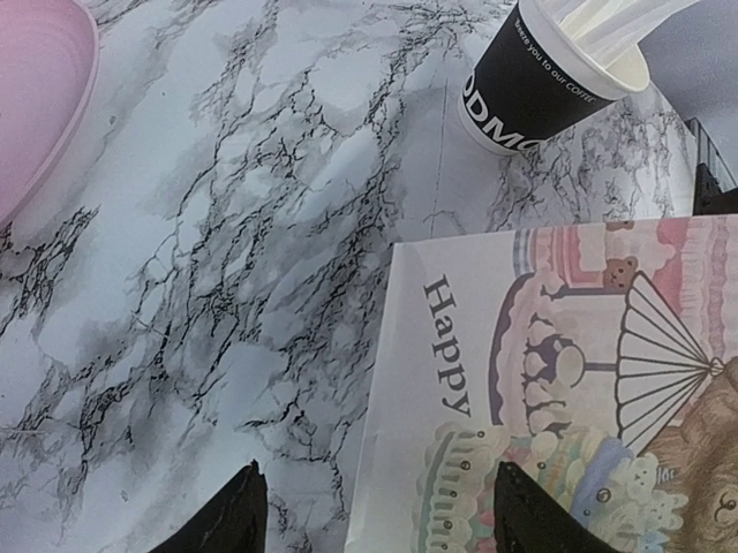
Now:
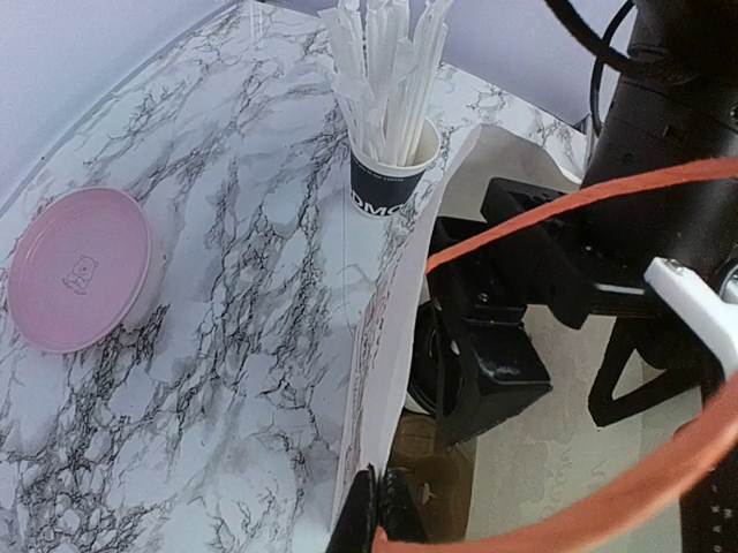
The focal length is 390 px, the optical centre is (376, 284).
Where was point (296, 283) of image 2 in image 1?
[349, 220]
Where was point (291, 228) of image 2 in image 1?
[354, 121]
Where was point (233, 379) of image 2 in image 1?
[195, 387]
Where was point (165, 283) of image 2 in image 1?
[100, 168]
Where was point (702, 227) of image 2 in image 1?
moved
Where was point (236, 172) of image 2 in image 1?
[277, 13]
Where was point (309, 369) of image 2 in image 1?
[347, 390]
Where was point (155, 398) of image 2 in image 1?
[43, 391]
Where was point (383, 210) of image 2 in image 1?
[515, 139]
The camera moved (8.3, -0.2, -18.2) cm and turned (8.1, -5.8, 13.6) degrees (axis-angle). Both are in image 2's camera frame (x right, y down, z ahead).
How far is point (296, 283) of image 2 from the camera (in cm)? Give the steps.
Same point in image 1: (349, 220)
Lens distortion: small
Corrected for the turn = (349, 220) rotated by (-8.1, 5.8, -13.6) degrees = (381, 279)
Disparity in x = 381 - 296 = 85 px
Pixels from centre = 381 - 376 = 5 px
Depth = (focal length * move right - pixels from centre * move ahead) / disparity = (390 * 8.3 - 5 * (-18.2)) / 85 = (3237 - (-91)) / 85 = 3328 / 85 = 39.2 cm
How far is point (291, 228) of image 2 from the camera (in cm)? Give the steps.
Same point in image 1: (354, 121)
Lens distortion: too large to triangulate
Estimated depth ~ 41.5 cm
